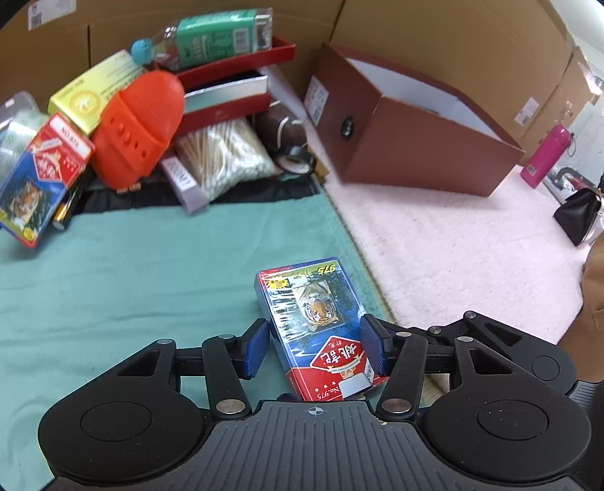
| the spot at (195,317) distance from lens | 6.7 inches |
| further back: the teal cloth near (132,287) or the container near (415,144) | The container |
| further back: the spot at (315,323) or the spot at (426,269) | The spot at (426,269) |
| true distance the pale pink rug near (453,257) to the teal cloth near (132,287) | 11.4 inches |
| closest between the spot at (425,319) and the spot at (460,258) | The spot at (425,319) |
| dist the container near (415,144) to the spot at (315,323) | 8.4 inches |
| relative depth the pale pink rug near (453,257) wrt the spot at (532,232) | -4.5 inches |
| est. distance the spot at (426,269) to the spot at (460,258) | 2.2 inches |
